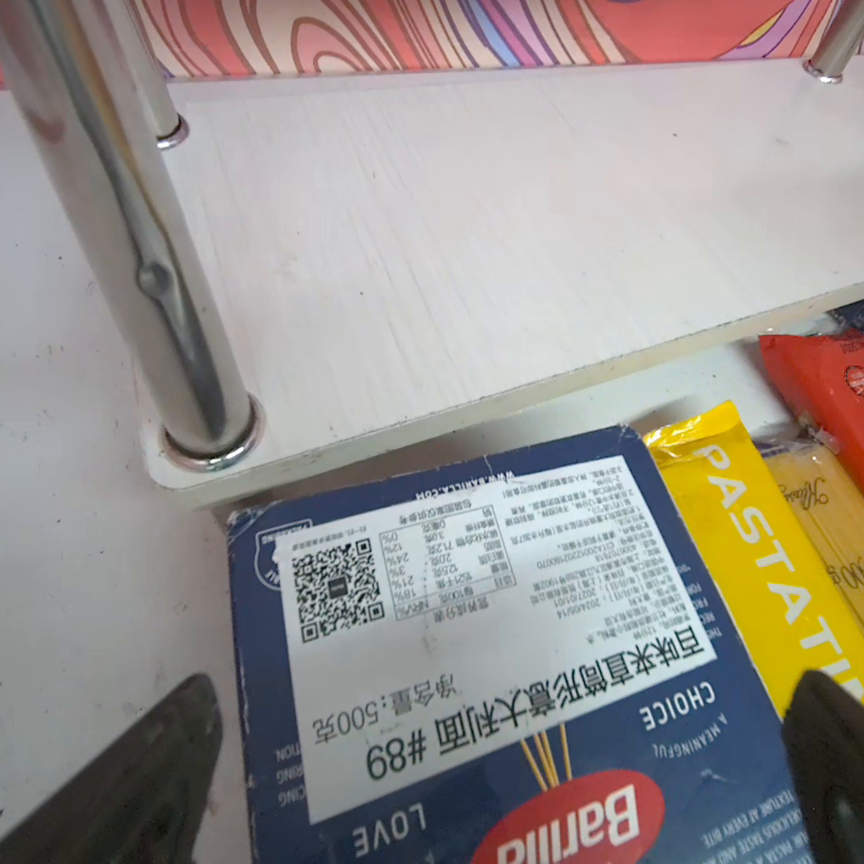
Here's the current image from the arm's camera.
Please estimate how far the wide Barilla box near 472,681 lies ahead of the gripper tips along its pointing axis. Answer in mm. 39 mm.
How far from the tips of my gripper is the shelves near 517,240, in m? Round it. 0.21 m.
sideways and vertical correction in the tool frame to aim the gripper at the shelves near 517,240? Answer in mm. 9 mm right, 24 mm up.
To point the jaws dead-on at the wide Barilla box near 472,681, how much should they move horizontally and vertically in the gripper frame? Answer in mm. 7 mm left, 45 mm down.
